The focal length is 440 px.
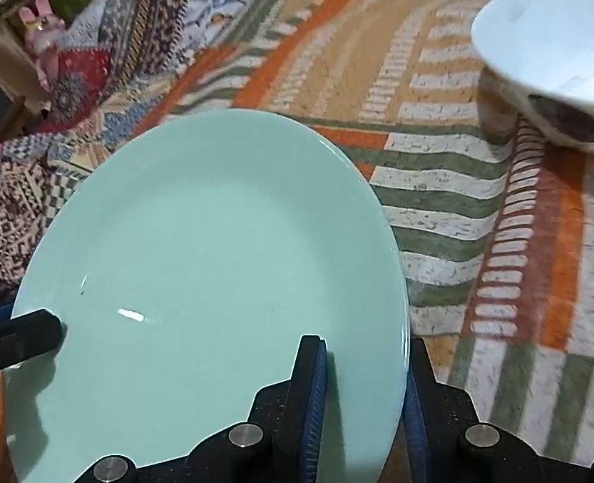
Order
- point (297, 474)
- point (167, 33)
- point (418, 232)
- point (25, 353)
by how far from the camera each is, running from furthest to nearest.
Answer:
point (167, 33) > point (418, 232) > point (25, 353) > point (297, 474)

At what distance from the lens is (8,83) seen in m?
1.267

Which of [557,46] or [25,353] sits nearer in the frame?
[25,353]

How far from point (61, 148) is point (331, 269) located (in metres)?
0.571

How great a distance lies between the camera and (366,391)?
10.2 cm

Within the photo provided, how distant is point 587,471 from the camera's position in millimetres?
61

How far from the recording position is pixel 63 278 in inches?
6.95

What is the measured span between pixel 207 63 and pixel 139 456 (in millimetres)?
437

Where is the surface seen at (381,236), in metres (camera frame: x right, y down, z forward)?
(0.022, -0.001, 0.114)

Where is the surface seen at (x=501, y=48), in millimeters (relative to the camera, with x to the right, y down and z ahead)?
(99, -97, 187)

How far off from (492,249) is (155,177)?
139mm

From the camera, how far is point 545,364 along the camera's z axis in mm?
130

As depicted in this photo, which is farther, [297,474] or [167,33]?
[167,33]

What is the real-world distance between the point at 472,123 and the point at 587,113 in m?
0.083

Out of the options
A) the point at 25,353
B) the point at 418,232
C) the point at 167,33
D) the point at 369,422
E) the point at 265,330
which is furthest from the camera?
the point at 167,33

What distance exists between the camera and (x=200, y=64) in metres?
0.476

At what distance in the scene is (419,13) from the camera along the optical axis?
28.4 centimetres

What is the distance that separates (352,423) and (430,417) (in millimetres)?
26

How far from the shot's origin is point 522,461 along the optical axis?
2.44 inches

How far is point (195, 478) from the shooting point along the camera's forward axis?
66mm

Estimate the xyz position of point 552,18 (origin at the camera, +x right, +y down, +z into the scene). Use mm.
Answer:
(139, -127, 194)

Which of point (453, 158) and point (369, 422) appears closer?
point (369, 422)

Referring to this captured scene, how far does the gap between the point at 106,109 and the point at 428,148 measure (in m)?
0.555
